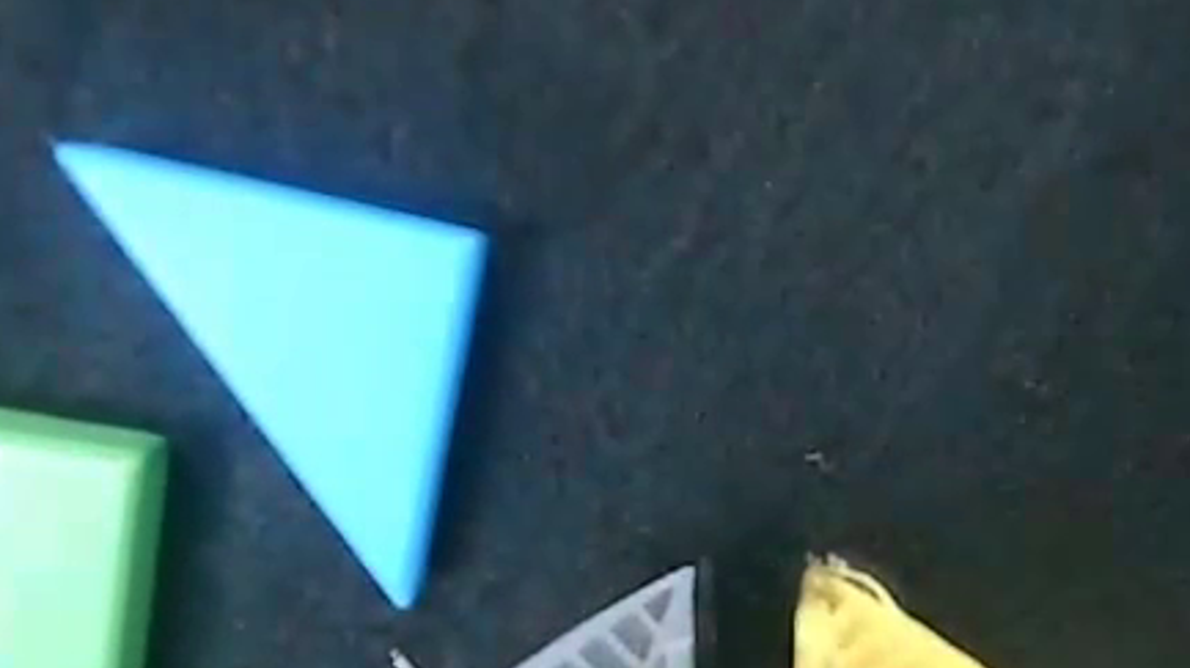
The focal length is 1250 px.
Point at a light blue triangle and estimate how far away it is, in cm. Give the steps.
Pixel: (298, 325)
Endpoints: (224, 382), (436, 220)
Size in pixels = √((436 - 224)² + (382 - 220)²) = 267 px
Actual size ≈ 2.3 cm
Distance = focal length × actual size / size in pixels = 1250 × 2.3 / 267 = 10.8 cm
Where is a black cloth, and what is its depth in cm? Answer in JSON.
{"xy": [1108, 136], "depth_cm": 12.1}
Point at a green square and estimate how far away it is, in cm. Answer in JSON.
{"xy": [23, 603], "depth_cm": 10.8}
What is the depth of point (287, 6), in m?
0.109
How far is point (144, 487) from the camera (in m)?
0.109
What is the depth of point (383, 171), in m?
0.113
